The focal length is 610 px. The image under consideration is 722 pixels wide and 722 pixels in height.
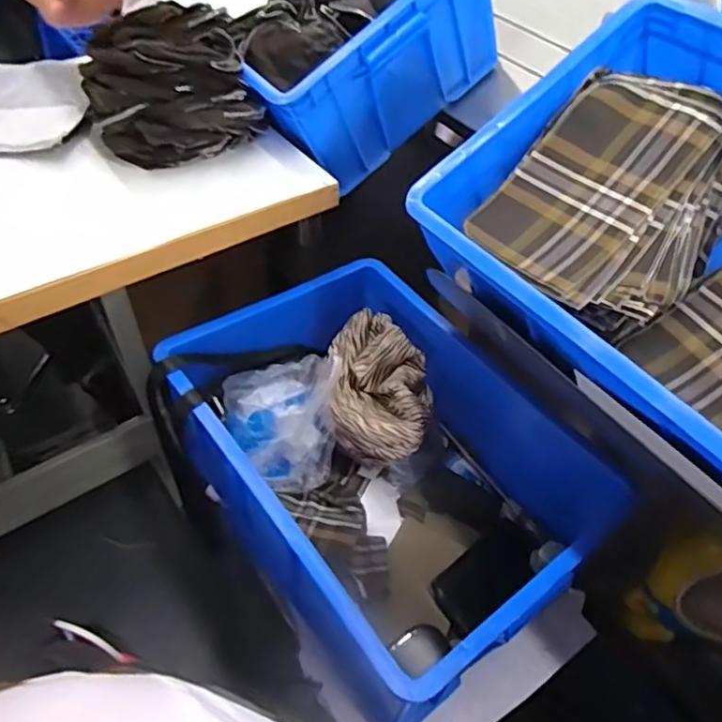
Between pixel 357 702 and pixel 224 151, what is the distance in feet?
2.273

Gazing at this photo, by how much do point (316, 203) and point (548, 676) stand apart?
637 mm

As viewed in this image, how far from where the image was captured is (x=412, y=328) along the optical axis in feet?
2.897

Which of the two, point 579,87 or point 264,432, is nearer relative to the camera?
point 579,87

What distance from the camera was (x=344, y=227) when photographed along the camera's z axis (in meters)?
1.445

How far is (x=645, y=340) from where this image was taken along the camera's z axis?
0.589 meters

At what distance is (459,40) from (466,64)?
0.136 ft

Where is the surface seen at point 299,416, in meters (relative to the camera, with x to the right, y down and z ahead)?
(-0.077, 0.071, 0.775)

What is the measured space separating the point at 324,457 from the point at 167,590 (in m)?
0.607

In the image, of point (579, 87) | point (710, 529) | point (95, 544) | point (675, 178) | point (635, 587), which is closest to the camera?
point (675, 178)

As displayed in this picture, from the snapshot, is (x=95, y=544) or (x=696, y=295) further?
(x=95, y=544)

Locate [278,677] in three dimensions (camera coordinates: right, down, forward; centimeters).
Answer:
(-15.0, 58.3, 113.0)

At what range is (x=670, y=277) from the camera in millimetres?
553

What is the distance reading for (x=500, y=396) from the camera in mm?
833

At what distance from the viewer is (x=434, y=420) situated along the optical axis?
889 millimetres

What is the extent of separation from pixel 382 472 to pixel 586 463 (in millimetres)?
272

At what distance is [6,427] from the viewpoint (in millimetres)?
1317

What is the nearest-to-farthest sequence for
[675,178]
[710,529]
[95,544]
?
[675,178]
[710,529]
[95,544]

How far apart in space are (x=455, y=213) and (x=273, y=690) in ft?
3.080

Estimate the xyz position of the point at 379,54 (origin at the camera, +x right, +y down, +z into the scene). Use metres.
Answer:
(0.024, -0.398, 0.794)

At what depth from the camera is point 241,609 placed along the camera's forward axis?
1.184 m

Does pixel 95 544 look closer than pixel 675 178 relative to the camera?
No

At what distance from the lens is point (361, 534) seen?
0.764 m
